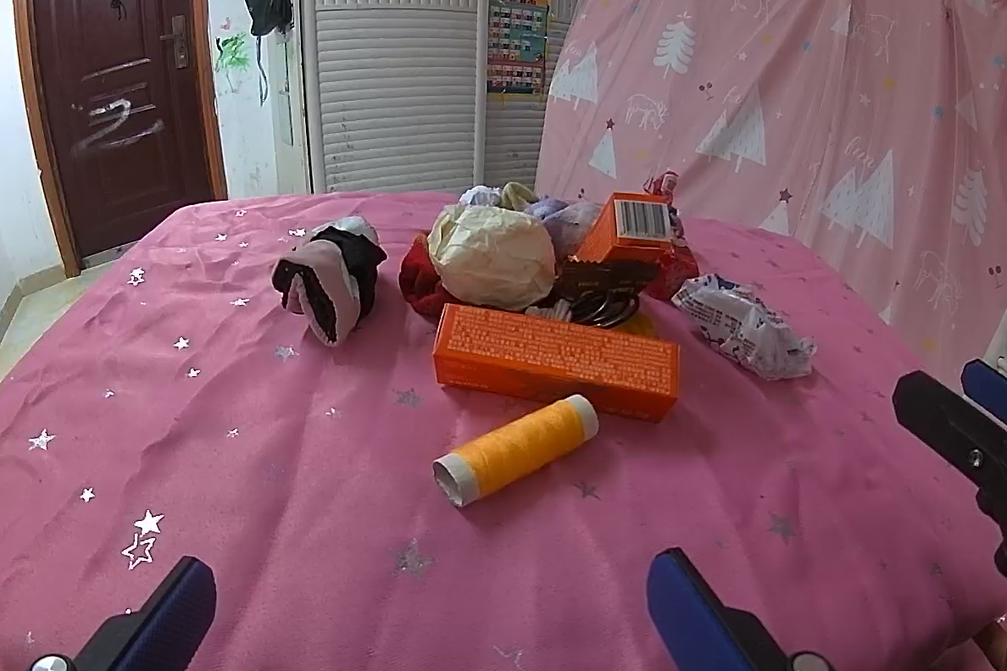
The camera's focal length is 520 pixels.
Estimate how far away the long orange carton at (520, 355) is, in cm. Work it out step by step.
Physical size ≈ 9.0 cm
Edge pixels: (435, 341), (678, 383)
Apparent size = √((678 − 435)² + (383 − 341)²) = 247 px
Distance from the camera = focal length × physical size / apparent size = 520 × 9.0 / 247 = 18.9 cm
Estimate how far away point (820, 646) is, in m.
0.112
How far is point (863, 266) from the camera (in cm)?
81.7
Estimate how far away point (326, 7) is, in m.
1.428
